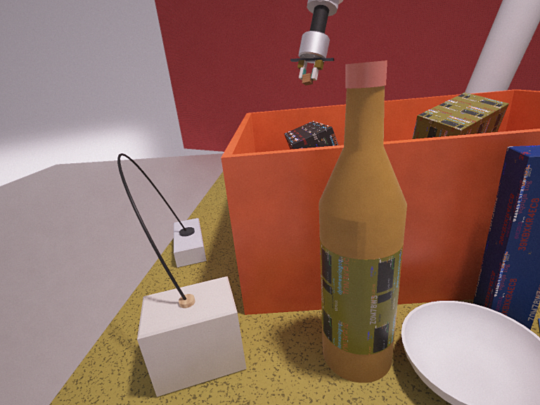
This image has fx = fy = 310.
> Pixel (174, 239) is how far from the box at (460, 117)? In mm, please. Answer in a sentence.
The distance of the box at (460, 117) from pixel (174, 239) is about 514 mm.
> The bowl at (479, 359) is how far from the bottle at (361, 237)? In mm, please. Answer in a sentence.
The distance of the bottle at (361, 237) from the bowl at (479, 359) is about 214 mm.
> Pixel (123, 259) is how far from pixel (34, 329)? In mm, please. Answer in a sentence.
The distance of pixel (34, 329) from pixel (123, 259) is about 683 mm.
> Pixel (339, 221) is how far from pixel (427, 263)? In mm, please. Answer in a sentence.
The distance of pixel (427, 263) from pixel (339, 221) is about 204 mm.
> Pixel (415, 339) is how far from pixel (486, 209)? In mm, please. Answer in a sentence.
The distance of pixel (486, 209) from pixel (415, 339) is about 171 mm.
